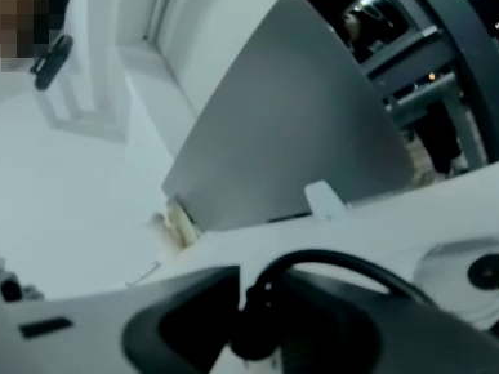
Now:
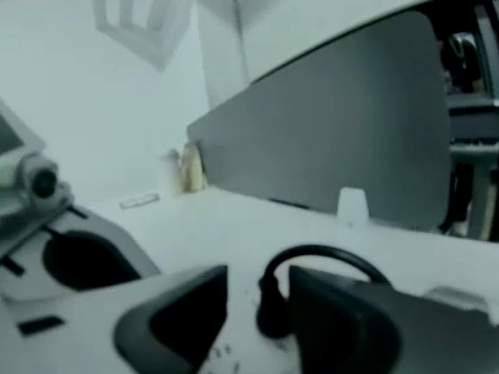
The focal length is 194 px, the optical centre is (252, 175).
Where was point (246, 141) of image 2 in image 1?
[213, 179]
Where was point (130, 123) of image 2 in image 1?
[113, 202]
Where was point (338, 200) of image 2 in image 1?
[307, 199]
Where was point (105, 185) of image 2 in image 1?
[111, 270]
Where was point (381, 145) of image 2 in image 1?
[320, 129]
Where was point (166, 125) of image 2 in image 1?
[148, 192]
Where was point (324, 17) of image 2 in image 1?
[240, 37]
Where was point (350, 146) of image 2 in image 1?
[295, 144]
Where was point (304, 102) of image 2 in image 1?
[241, 123]
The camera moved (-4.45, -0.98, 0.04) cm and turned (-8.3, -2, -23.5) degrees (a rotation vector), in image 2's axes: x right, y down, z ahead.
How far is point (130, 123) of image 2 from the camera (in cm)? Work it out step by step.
Same point in image 1: (113, 202)
Lens distortion: too large to triangulate
Depth ≈ 123.8 cm
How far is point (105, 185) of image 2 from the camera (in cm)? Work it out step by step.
Same point in image 1: (111, 270)
Lens distortion: too large to triangulate
Depth ≈ 114.8 cm
